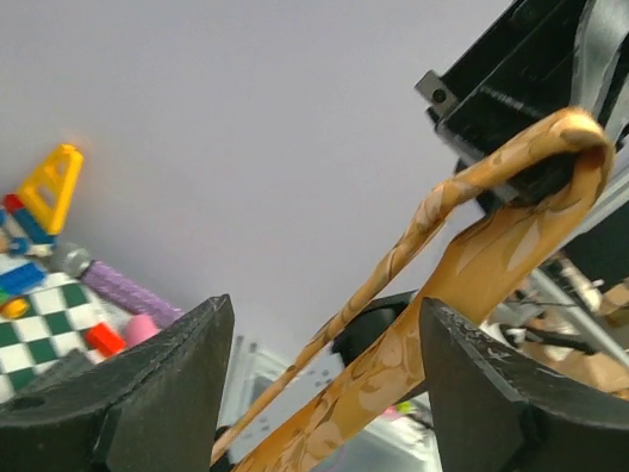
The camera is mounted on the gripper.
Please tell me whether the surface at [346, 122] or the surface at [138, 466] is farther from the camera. The surface at [346, 122] is the more distant one.
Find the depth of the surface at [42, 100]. Depth: 733 mm.
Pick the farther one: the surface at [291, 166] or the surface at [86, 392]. The surface at [291, 166] is further.
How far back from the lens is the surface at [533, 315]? Somewhere near 1051 mm.
